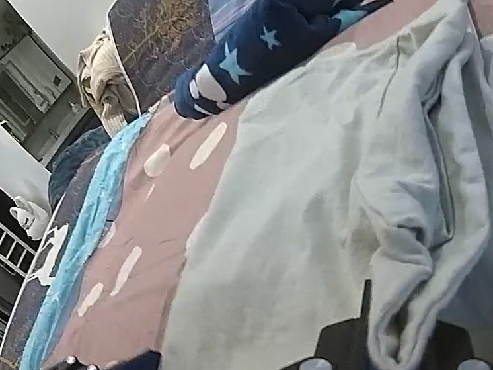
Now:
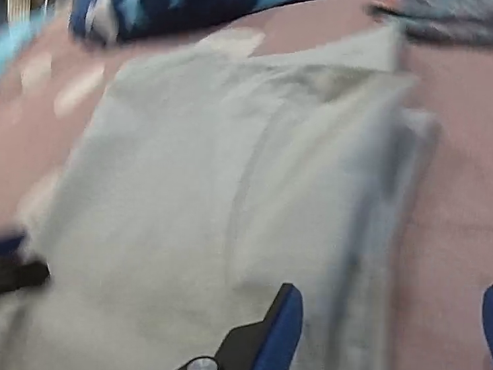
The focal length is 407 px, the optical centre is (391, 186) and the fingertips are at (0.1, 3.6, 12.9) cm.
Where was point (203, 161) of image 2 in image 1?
[340, 133]
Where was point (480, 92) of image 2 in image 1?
out of view
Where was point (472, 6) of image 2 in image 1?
out of view
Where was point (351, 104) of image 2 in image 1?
[442, 44]
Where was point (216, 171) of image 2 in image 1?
[349, 137]
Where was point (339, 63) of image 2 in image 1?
[422, 24]
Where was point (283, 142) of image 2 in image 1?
[400, 92]
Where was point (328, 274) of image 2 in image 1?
[465, 160]
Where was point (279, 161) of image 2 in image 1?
[401, 104]
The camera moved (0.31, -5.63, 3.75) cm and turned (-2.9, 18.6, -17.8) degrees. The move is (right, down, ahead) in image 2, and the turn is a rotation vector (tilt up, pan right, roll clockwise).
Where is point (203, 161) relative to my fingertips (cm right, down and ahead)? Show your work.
Match in image 1: (340, 133)
Lens distortion: large, but it mostly cancels out here
Without the rotation = (340, 133) rotated by (2.9, -18.6, 17.8) degrees = (221, 70)
Disparity in y = 70 − 161 = -91 px
Pixels from centre = 70 − 186 = -116 px
Depth = (focal length × move down − pixels from centre × move ahead) ÷ disparity = (407 × (-5.63) − (-116) × 3.75) ÷ (-91) = (-2291.41 − (-435)) ÷ (-91) = -1856.41 ÷ (-91) = 20.4 cm
Right of the camera ≈ -10.2 cm
Down from the camera ≈ -1.4 cm
Offset = (right, down, depth) − fingertips = (-10.2, -1.4, 20.4) − (0.1, 3.6, 12.9) = (-10.3, -5.0, 7.5) cm
Between the fingers? no
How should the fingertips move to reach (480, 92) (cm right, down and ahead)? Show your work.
Match in image 1: out of view, so can't triangulate
Depth by eye ≈ 21.9 cm
Right of the camera ≈ 5.0 cm
Down from the camera ≈ -5.2 cm
Offset = (right, down, depth) − fingertips = (5.0, -5.2, 21.9) − (0.1, 3.6, 12.9) = (4.9, -8.8, 9.0) cm
Between the fingers? no
